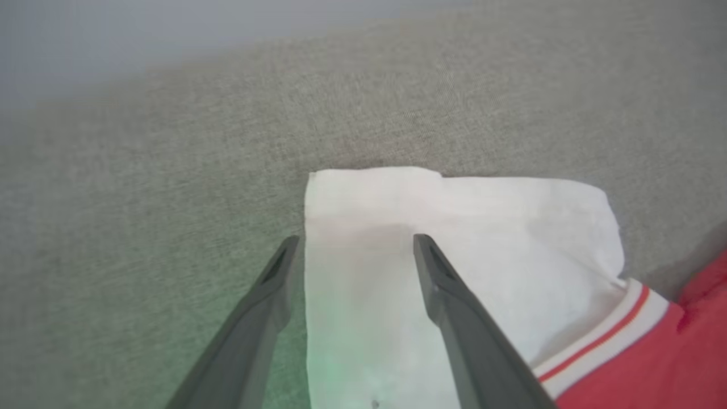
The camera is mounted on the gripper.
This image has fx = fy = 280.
camera depth of the spot at (x=108, y=200) - 121 mm
the spot at (x=189, y=320) distance to camera - 113 mm
lens-to-spot at (x=178, y=375) distance - 108 mm
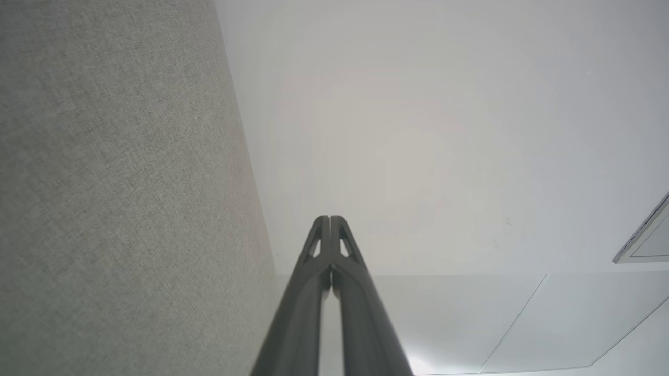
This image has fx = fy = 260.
camera depth of the spot at (x=103, y=165) - 141 mm
the spot at (x=255, y=303) distance to camera - 394 mm
lens-to-spot at (x=101, y=50) distance - 140 mm
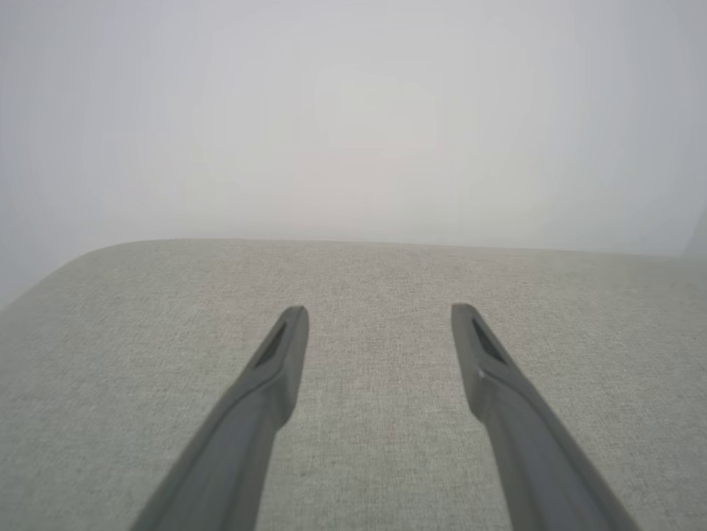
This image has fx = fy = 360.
camera depth of the spot at (x=177, y=195) - 610 mm
the spot at (x=20, y=121) distance to camera - 553 mm
lens-to-spot at (x=317, y=158) distance - 577 mm
